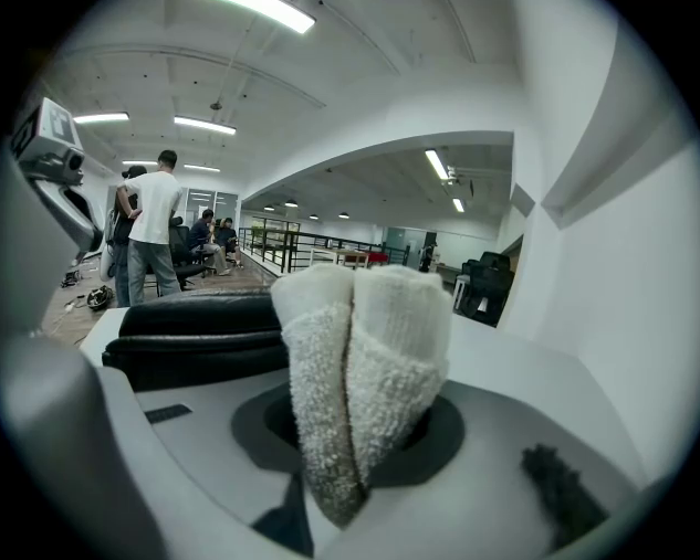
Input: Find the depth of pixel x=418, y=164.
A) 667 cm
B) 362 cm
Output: B)
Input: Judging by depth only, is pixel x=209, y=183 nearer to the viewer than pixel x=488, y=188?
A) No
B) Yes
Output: A)
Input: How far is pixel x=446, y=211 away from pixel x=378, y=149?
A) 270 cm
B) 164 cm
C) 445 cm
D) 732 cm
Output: C)
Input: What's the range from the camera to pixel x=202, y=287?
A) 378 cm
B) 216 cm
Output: B)
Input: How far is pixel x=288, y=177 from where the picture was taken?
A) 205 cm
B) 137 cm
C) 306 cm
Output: C)
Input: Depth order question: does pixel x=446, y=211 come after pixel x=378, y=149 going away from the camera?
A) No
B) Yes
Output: B)
